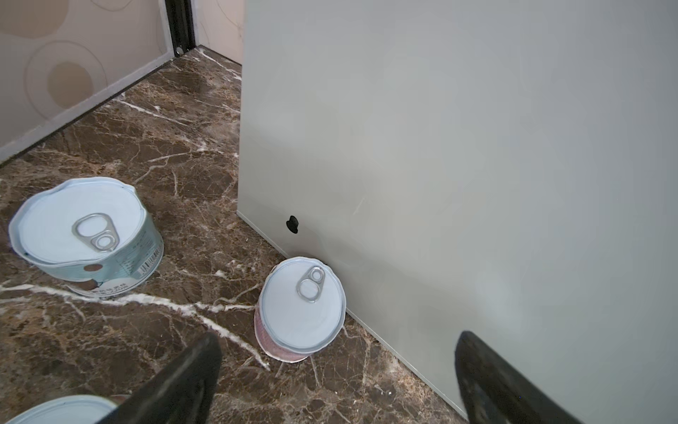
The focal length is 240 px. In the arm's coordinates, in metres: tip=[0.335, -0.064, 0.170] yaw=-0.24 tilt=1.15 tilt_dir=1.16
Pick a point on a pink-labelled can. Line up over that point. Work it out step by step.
Pink-labelled can: at (300, 312)
Going straight down, the gripper lands at: (269, 381)
Gap right in the image: about 0.009 m
Gap up in the image: about 0.040 m
Image right, in the arm's axes = (cos(yaw), sin(yaw)) = (cos(-0.24), sin(-0.24)) = (0.971, -0.238)
Image up, in the arm's axes = (-sin(yaw), cos(yaw)) = (0.238, 0.971)
Move = gap right * image right + gap up * image up = 0.009 * (0.971, -0.238) + 0.040 * (0.238, 0.971) = (0.018, 0.037) m
New position = tip + move = (0.335, -0.064) + (0.018, 0.037) = (0.353, -0.027) m
Distance to move = sqrt(0.018^2 + 0.037^2) = 0.041 m
Lined up already (within 0.02 m)? 0.041 >= 0.02, so no
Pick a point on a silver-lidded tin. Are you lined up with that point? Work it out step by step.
Silver-lidded tin: at (83, 230)
Going straight down, the gripper lands at: (269, 381)
Gap right in the image: about -0.157 m
Gap up in the image: about 0.080 m
Image right, in the arm's axes = (cos(yaw), sin(yaw)) = (cos(-0.24), sin(-0.24)) = (0.971, -0.238)
Image up, in the arm's axes = (-sin(yaw), cos(yaw)) = (0.238, 0.971)
Move = gap right * image right + gap up * image up = -0.157 * (0.971, -0.238) + 0.080 * (0.238, 0.971) = (-0.133, 0.115) m
New position = tip + move = (0.335, -0.064) + (-0.133, 0.115) = (0.202, 0.051) m
Distance to move = sqrt((-0.133)^2 + 0.115^2) = 0.176 m
Lined up (within 0.02 m)? 0.176 >= 0.02, so no
